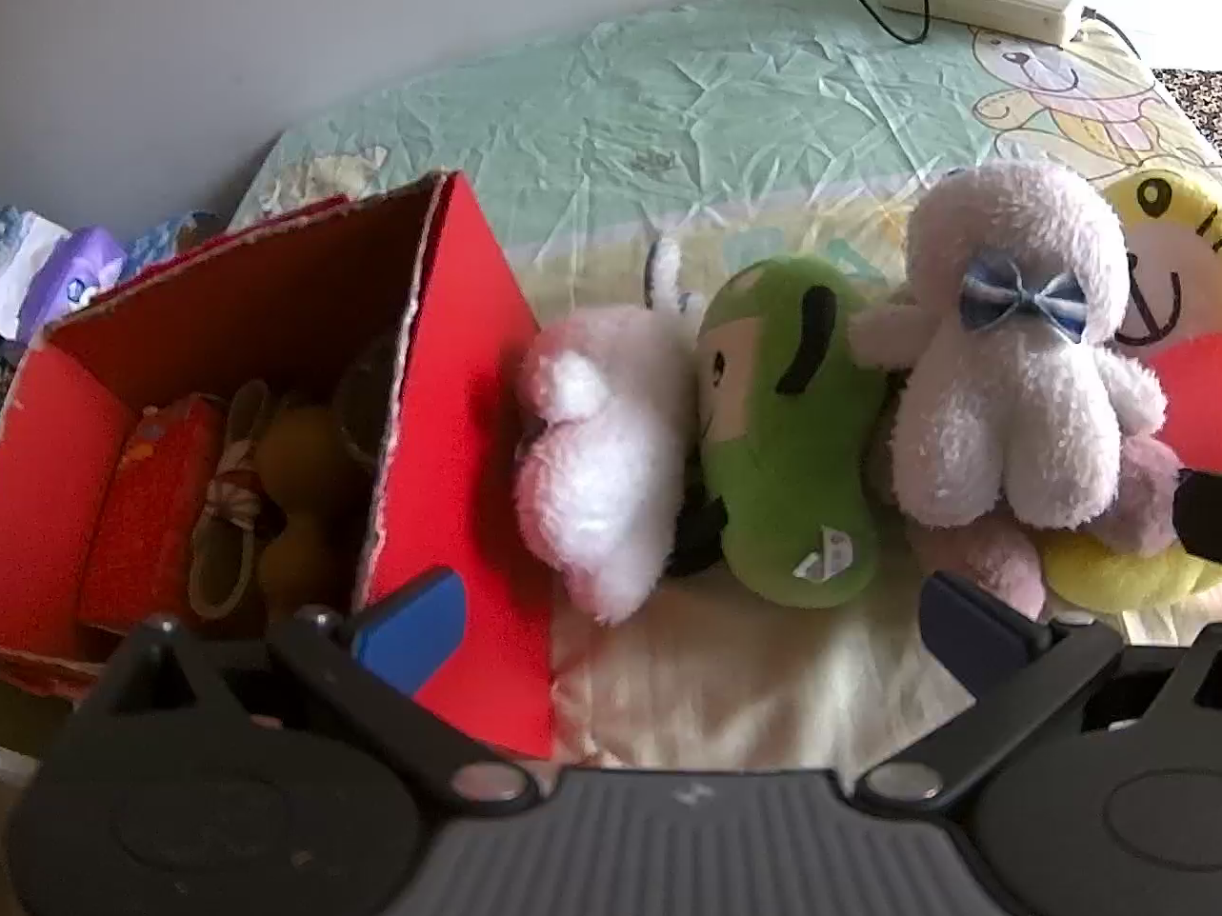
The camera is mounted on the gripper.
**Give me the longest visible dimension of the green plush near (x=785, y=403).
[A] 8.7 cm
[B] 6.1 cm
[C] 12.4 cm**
[C] 12.4 cm

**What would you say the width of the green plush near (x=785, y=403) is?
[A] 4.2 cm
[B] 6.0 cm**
[B] 6.0 cm

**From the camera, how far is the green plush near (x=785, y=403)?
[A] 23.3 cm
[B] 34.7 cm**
[A] 23.3 cm

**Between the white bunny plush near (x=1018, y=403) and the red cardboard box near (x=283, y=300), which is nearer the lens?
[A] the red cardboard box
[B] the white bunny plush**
[B] the white bunny plush

